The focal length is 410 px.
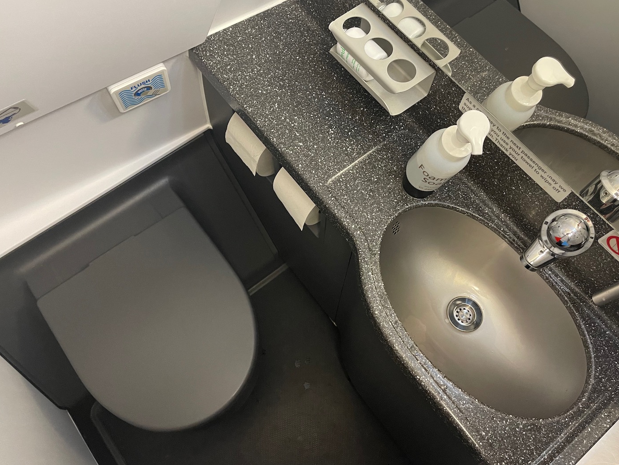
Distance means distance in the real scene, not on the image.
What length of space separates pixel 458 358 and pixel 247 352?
0.49 metres

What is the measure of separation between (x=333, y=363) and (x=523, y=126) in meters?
0.99

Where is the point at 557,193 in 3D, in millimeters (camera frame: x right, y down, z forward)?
(415, -65, 679)

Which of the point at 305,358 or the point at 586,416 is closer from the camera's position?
the point at 586,416

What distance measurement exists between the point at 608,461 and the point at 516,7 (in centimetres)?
72

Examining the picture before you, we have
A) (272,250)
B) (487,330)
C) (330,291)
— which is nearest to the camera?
(487,330)

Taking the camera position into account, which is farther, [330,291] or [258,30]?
[330,291]

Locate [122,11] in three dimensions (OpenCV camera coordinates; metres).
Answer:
(-0.31, -0.37, 0.68)

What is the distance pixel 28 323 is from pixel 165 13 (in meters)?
0.85

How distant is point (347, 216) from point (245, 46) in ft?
1.59

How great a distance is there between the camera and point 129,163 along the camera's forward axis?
1.17 metres

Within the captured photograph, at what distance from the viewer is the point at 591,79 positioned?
0.60 m

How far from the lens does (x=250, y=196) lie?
1321mm

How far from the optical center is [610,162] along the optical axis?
61 cm

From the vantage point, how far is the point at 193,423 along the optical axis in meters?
0.94

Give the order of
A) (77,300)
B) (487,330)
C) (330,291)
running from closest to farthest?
(487,330) < (77,300) < (330,291)

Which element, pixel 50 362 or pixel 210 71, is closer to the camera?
pixel 210 71

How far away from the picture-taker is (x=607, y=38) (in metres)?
0.58

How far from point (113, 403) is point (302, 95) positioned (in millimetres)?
809

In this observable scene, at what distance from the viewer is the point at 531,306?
78 centimetres

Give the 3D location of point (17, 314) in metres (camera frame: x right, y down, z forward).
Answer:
(-0.74, 0.21, 1.05)

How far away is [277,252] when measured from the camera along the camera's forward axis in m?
1.44

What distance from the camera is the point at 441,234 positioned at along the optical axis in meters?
0.84
